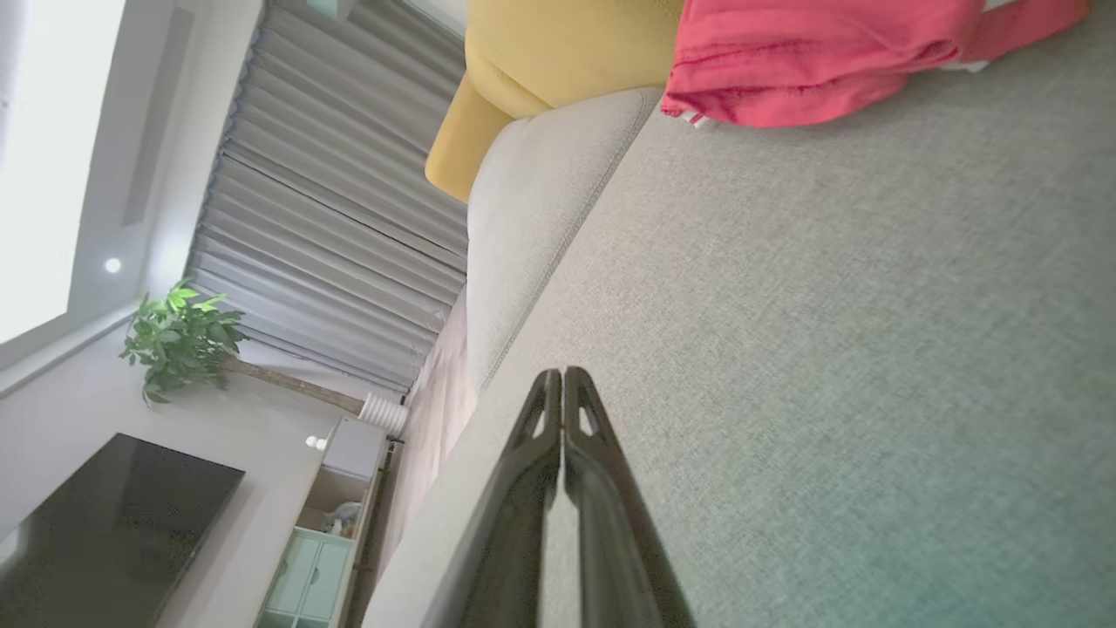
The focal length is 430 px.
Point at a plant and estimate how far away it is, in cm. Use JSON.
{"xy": [178, 337], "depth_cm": 264.3}
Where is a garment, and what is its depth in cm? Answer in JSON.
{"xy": [829, 51], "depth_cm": 15.2}
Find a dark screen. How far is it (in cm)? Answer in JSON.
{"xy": [105, 522], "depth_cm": 193.5}
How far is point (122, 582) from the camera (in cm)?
179.0
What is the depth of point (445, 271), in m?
3.692
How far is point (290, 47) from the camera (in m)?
2.842
